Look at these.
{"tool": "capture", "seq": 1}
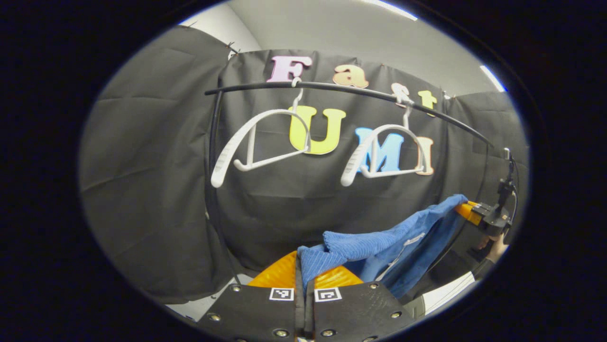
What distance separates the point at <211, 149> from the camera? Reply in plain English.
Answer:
Measured from the camera, the point at <211, 149> is 38.1 cm away.
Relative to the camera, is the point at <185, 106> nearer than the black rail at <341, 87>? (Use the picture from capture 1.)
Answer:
No.
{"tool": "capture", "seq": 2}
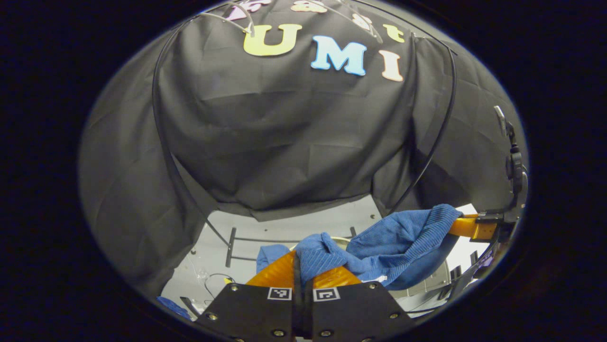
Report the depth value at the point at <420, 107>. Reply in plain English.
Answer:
From the viewpoint of this photo, the point at <420, 107> is 74.7 cm away.
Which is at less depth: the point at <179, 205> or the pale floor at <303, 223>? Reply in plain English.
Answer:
Measured from the camera, the closer of the point at <179, 205> and the pale floor at <303, 223> is the point at <179, 205>.
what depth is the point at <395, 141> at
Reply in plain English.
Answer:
The z-distance from the camera to the point at <395, 141> is 97.4 cm.
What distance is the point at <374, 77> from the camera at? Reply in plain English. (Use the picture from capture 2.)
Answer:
The picture puts the point at <374, 77> at a depth of 70.8 cm.
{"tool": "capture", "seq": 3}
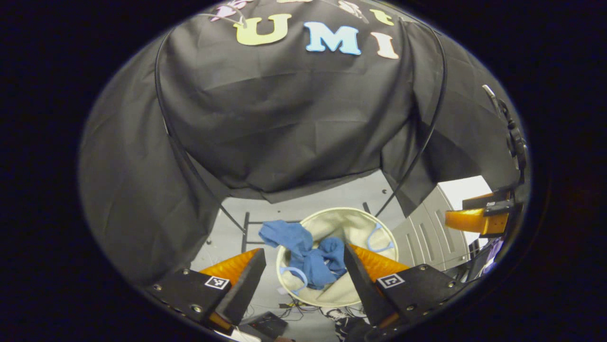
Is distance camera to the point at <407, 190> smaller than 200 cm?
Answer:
Yes.
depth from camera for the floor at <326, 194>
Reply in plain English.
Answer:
The picture puts the floor at <326, 194> at a depth of 115.0 cm.
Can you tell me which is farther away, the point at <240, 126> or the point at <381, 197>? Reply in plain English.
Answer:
Measured from the camera, the farther of the point at <240, 126> and the point at <381, 197> is the point at <381, 197>.
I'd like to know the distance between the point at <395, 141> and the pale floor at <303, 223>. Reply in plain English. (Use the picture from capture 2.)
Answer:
Between the point at <395, 141> and the pale floor at <303, 223>, the distance is 99.2 cm.
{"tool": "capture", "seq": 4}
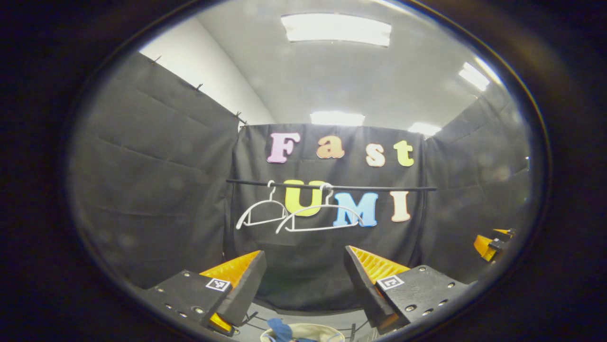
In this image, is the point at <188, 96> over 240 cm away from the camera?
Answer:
No.
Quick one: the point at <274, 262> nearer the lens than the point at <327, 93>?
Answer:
Yes.
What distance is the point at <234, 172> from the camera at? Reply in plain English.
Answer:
The estimated depth of the point at <234, 172> from the camera is 136.7 cm.
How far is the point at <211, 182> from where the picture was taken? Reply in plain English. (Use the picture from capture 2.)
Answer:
The point at <211, 182> lies at roughly 95.6 cm from the camera.
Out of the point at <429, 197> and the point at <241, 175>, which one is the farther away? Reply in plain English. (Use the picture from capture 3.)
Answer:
Out of the point at <429, 197> and the point at <241, 175>, the one further from the camera is the point at <241, 175>.
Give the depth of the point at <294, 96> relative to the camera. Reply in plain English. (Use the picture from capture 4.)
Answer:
Relative to the camera, the point at <294, 96> sits at a depth of 278.5 cm.
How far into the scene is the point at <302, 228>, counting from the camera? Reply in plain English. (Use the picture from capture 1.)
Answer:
The depth at the point at <302, 228> is 88.6 cm.
